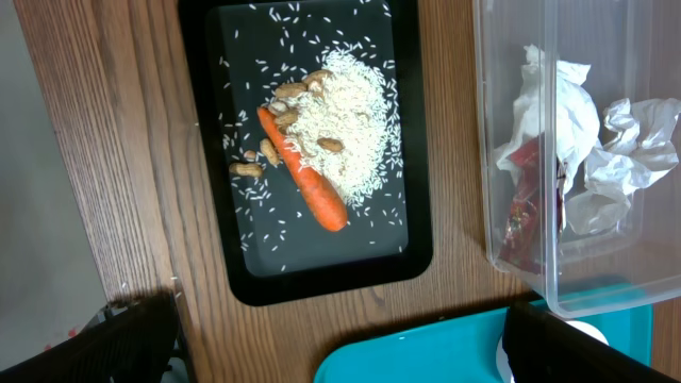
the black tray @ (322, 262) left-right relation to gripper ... left
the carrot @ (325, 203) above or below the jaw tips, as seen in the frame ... above
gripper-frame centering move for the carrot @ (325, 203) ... left 1.5 cm, down 7.4 cm
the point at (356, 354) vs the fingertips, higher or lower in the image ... lower
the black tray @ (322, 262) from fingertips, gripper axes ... left 1.9 cm, down 14.3 cm, forward 21.0 cm
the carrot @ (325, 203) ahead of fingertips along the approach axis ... 20.5 cm
